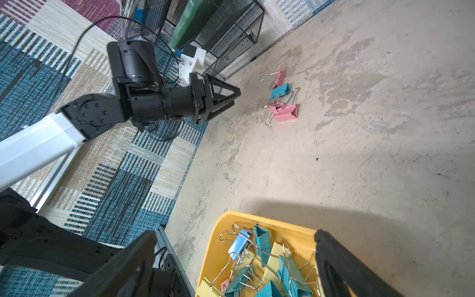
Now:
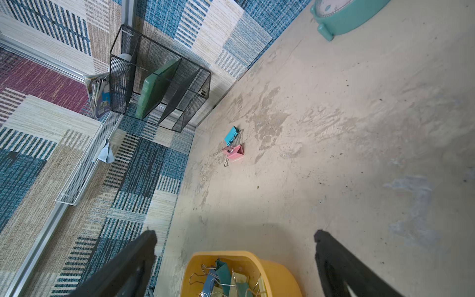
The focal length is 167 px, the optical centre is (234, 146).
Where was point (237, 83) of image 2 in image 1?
[293, 32]
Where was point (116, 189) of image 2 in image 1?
[138, 126]
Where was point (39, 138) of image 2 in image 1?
[64, 51]
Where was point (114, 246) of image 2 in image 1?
[131, 180]
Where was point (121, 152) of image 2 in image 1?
hidden
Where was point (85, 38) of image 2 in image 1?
out of view
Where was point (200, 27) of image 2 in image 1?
out of view
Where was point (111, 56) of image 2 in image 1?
out of view
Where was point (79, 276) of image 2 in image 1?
[99, 199]
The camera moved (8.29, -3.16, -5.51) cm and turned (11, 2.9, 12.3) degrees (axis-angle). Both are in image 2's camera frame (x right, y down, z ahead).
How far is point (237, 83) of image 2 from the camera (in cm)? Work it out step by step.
In image 1: (293, 32)
Lens distortion: small, but non-square pixels can throw off triangulation
Estimated depth ~ 63.1 cm
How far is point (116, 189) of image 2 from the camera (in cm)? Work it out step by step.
In image 1: (138, 126)
Lens distortion: small
Without the rotation = (138, 126) rotated by (-11, -2.9, -12.3) degrees = (127, 180)
Disparity in x = 127 - 116 = 11 px
Pixels from centre = 127 - 234 = -107 px
Depth = (focal length * move right - pixels from centre * move ahead) / disparity = (167 * 8.29 - (-107) * (-5.51)) / 11 = (1384.43 - 589.57) / 11 = 794.86 / 11 = 72.3 cm
